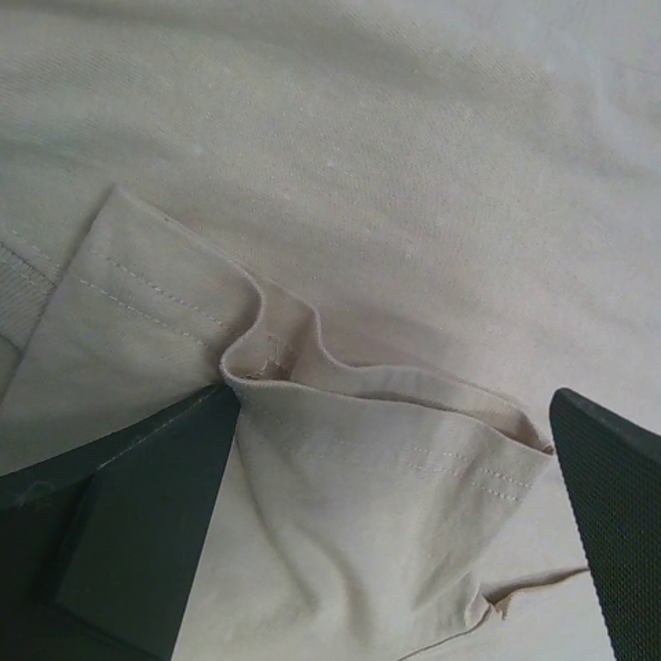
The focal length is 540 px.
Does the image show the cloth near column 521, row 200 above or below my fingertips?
Above
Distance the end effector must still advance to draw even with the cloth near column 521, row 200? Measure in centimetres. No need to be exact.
About 6 centimeters
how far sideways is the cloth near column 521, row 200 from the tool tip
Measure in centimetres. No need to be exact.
Right by 4 centimeters
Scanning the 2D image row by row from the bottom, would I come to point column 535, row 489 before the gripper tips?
Yes
